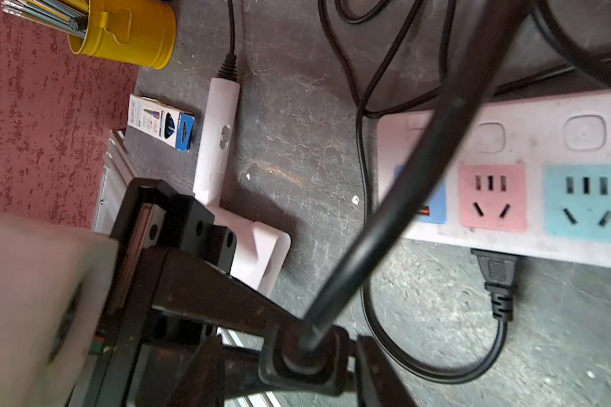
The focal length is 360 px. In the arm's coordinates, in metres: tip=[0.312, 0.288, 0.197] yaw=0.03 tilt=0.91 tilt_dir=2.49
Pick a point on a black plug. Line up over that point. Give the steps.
Black plug: pixel (498, 265)
Where the gripper would land: (486, 263)
Error right in the image ≈ 0.005 m
Error up in the image ≈ -0.001 m
Image right, in the arm's axes = (cos(yaw), sin(yaw)) = (cos(0.03), sin(0.03)) = (1.000, 0.030)
Image up, in the arm's axes = (-sin(yaw), cos(yaw)) = (-0.030, 1.000)
Move = error right × image right + error up × image up = 0.005 × (1.000, 0.030) + (-0.001) × (-0.030, 1.000) = (0.005, -0.001) m
Goal = tip + move = (0.312, 0.288) + (0.005, -0.001) = (0.317, 0.287) m
Length of the move = √(0.005² + (-0.001)²) = 0.005 m
Lined up to begin with (within 0.02 m)? 0.005 < 0.02, so yes
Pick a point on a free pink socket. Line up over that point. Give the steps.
Free pink socket: pixel (491, 186)
Where the gripper would land: (486, 263)
Error right in the image ≈ 0.005 m
Error up in the image ≈ 0.042 m
Image right, in the arm's axes = (cos(yaw), sin(yaw)) = (cos(0.03), sin(0.03)) = (1.000, 0.030)
Image up, in the arm's axes = (-sin(yaw), cos(yaw)) = (-0.030, 1.000)
Move = error right × image right + error up × image up = 0.005 × (1.000, 0.030) + 0.042 × (-0.030, 1.000) = (0.004, 0.042) m
Goal = tip + move = (0.312, 0.288) + (0.004, 0.042) = (0.316, 0.330) m
Length of the move = √(0.004² + 0.042²) = 0.042 m
Lined up to begin with (within 0.02 m)? 0.042 ≥ 0.02, so no
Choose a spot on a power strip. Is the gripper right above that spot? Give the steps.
Power strip: pixel (558, 177)
Where the gripper would land: (486, 263)
Error right in the image ≈ 0.036 m
Error up in the image ≈ 0.046 m
Image right, in the arm's axes = (cos(yaw), sin(yaw)) = (cos(0.03), sin(0.03)) = (1.000, 0.030)
Image up, in the arm's axes = (-sin(yaw), cos(yaw)) = (-0.030, 1.000)
Move = error right × image right + error up × image up = 0.036 × (1.000, 0.030) + 0.046 × (-0.030, 1.000) = (0.035, 0.047) m
Goal = tip + move = (0.312, 0.288) + (0.035, 0.047) = (0.347, 0.335) m
Length of the move = √(0.035² + 0.047²) = 0.059 m
Lined up (within 0.02 m)? 0.059 ≥ 0.02, so no
